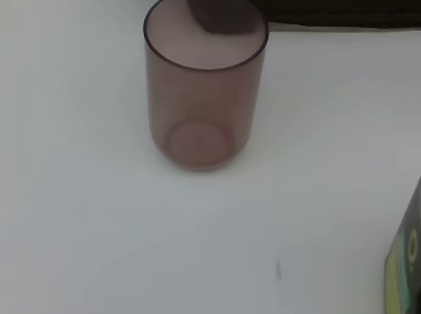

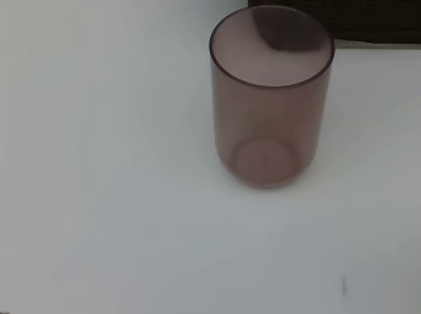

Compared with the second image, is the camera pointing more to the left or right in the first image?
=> right
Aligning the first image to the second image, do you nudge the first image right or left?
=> right
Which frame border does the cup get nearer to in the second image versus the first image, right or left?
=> right
